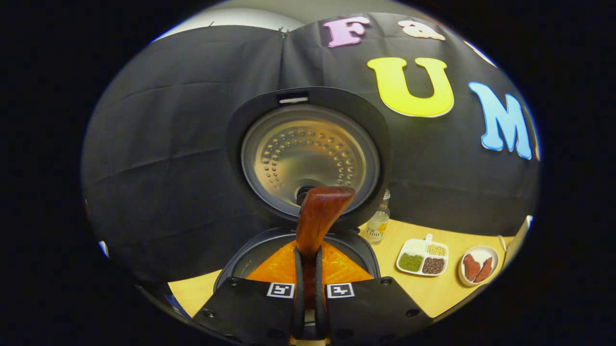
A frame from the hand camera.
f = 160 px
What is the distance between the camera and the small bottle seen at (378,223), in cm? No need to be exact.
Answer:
38 cm.
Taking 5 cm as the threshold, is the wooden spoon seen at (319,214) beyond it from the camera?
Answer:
Yes.
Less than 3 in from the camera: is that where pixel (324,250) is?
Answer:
No.
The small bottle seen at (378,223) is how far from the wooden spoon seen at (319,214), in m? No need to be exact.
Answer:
0.37 m.
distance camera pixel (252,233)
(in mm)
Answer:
858 mm.
